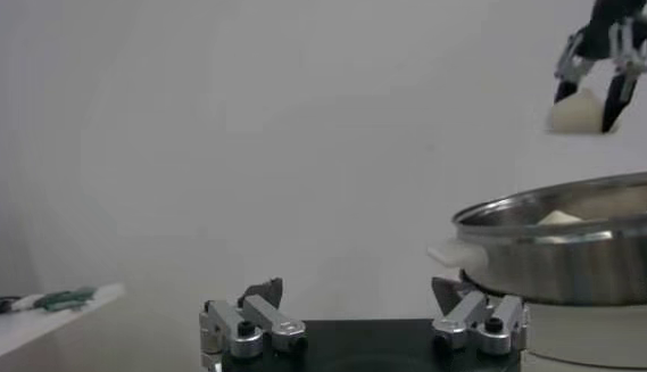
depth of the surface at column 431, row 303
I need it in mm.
708 millimeters

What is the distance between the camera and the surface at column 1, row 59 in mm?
729 millimeters

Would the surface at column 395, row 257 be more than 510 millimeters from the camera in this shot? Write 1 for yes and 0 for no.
1

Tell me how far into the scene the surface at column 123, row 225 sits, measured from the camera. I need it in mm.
727 millimeters

